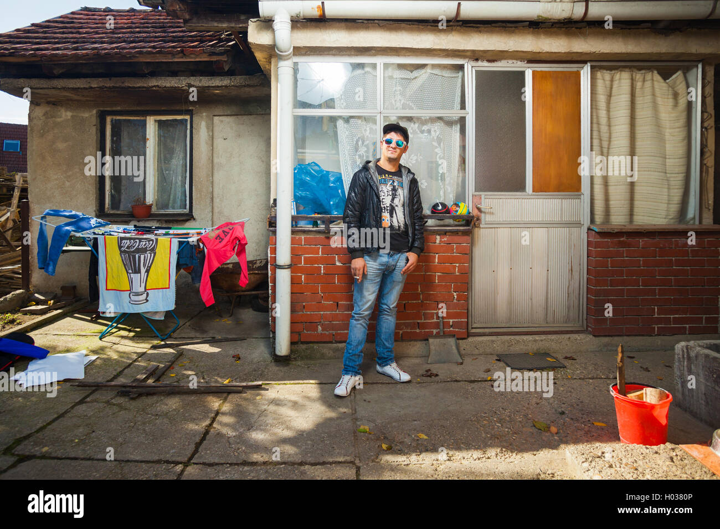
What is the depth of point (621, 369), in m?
2.748
